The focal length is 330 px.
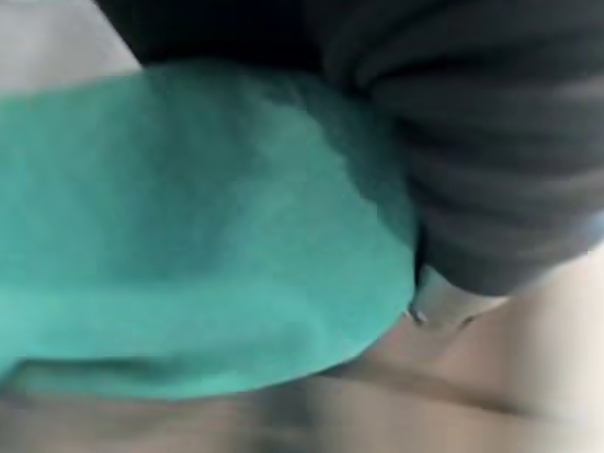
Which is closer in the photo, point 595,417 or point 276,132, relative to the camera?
point 276,132

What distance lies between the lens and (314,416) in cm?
18.5

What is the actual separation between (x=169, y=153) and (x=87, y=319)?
39 millimetres

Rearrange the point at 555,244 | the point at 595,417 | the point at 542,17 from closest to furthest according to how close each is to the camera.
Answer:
the point at 542,17
the point at 555,244
the point at 595,417

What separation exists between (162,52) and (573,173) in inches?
3.00

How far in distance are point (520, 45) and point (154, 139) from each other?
0.059 m

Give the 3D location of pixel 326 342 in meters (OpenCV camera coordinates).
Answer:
(0.005, 0.026, 0.071)

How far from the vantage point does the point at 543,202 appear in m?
0.055

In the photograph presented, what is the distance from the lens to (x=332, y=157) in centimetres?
6.8

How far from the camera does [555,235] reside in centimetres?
5.9

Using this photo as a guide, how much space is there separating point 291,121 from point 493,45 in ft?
0.115

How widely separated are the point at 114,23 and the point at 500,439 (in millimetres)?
238

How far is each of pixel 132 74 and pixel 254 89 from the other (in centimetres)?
2.1

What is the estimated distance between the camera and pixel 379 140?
6.9 centimetres

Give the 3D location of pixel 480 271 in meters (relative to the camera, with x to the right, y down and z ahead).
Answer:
(0.038, 0.010, 0.069)

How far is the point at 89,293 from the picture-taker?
0.071m

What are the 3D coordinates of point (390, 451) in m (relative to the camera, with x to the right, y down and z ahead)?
(0.051, 0.128, 0.181)

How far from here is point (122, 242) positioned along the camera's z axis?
0.235 feet

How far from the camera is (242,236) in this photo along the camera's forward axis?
0.069 metres

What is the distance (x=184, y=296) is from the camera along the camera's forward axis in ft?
0.236

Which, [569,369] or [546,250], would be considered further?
[569,369]

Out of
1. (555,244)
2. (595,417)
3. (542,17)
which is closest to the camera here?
(542,17)
